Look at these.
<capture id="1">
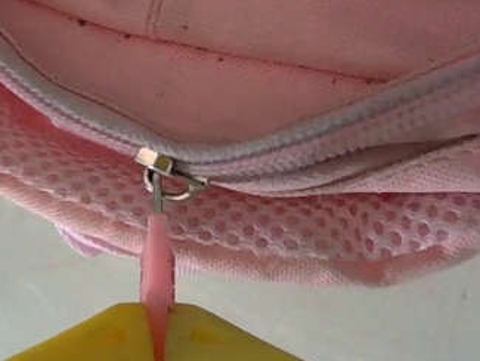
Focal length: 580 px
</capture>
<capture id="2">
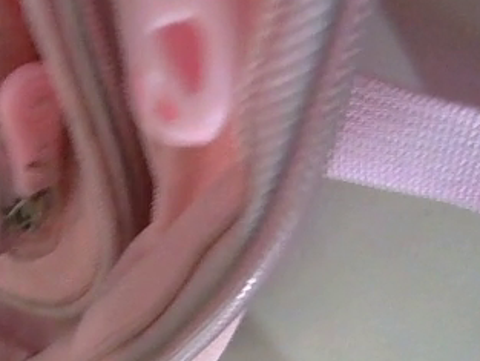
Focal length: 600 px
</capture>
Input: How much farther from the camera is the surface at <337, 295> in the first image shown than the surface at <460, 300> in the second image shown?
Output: 51 mm
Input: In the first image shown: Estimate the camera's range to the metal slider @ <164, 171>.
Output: 112 mm
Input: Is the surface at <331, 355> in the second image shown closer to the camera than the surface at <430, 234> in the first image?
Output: no
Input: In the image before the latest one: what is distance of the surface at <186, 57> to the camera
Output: 123 mm
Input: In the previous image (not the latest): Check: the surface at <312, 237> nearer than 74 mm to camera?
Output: no
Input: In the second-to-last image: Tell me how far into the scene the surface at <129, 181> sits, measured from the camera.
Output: 122 mm
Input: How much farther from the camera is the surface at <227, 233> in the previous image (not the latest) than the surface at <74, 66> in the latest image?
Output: 25 mm
